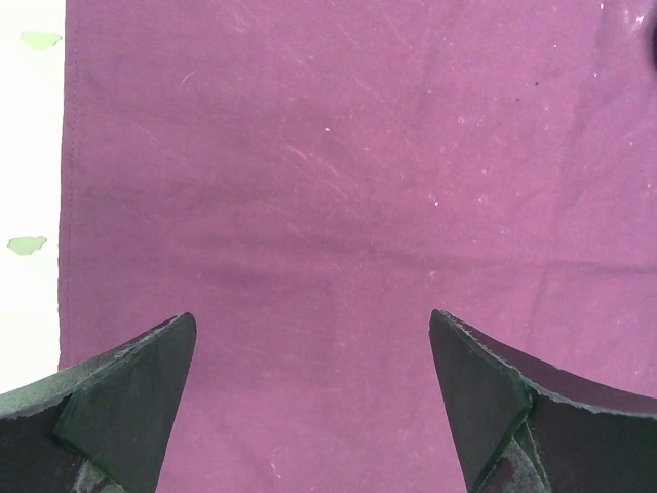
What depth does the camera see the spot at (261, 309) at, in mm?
Looking through the camera, the spot at (261, 309) is about 246 mm away.
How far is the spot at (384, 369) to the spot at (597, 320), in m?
Taking depth into account, the spot at (384, 369) and the spot at (597, 320) are 0.17 m apart.
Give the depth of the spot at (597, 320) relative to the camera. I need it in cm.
The distance between the lens and the spot at (597, 320) is 30 cm.
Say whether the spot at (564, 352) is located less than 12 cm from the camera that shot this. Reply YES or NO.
NO
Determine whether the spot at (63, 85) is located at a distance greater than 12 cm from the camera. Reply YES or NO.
YES
